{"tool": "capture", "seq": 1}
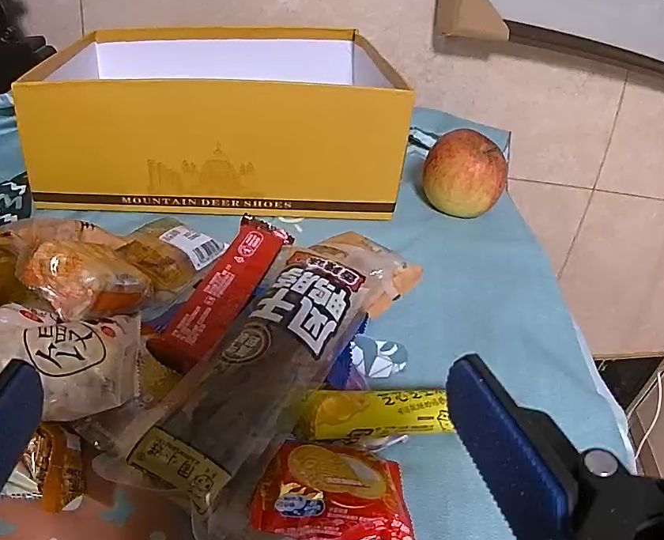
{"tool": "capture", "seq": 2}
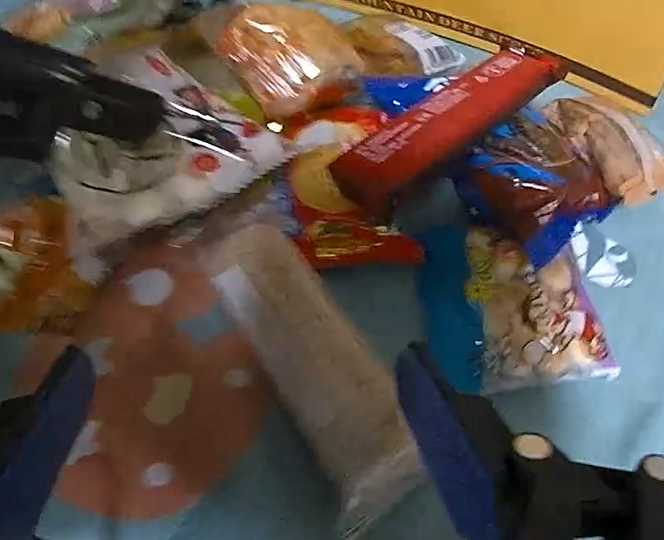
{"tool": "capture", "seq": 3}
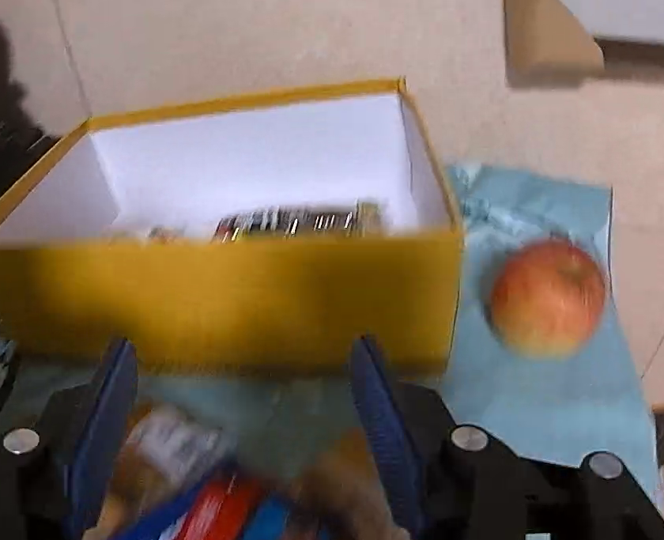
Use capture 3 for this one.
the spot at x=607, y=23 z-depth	36 cm.
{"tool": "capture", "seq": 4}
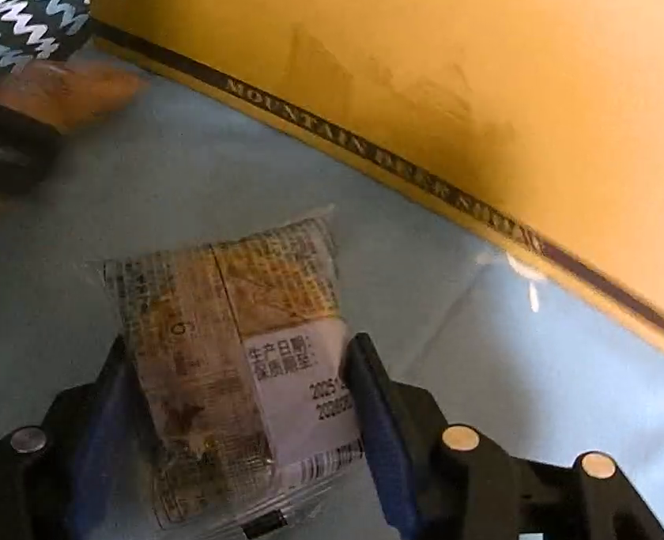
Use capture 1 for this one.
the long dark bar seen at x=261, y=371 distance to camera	21 cm.
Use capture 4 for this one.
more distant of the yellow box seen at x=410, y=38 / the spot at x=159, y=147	The spot at x=159, y=147.
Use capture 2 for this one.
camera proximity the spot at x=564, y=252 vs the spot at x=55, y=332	The spot at x=55, y=332.
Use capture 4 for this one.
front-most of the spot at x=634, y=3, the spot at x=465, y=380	The spot at x=634, y=3.
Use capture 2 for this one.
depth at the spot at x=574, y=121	22 cm.
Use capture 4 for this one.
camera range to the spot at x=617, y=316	19 cm.
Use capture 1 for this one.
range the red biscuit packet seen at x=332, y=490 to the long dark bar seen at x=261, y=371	6 cm.
